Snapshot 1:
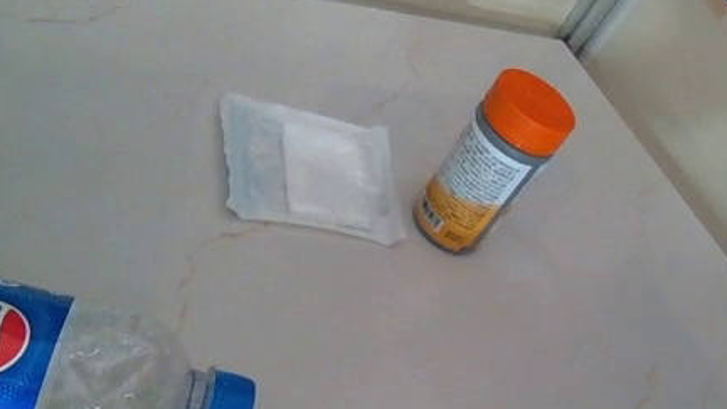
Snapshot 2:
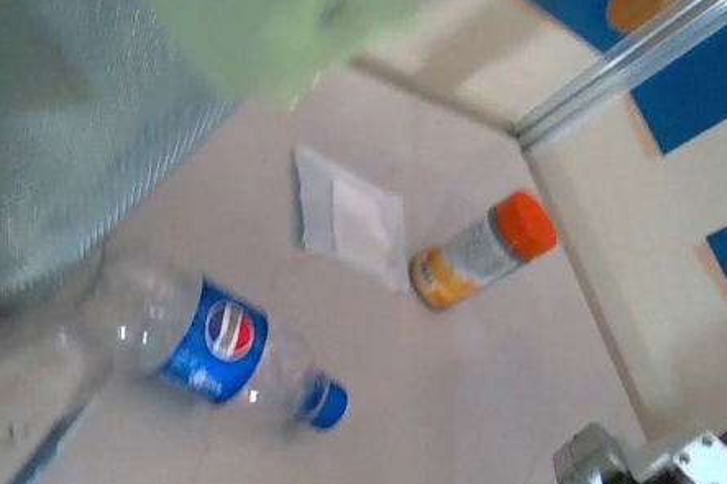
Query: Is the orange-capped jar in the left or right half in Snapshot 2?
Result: right
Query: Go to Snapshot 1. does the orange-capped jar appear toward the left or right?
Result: right
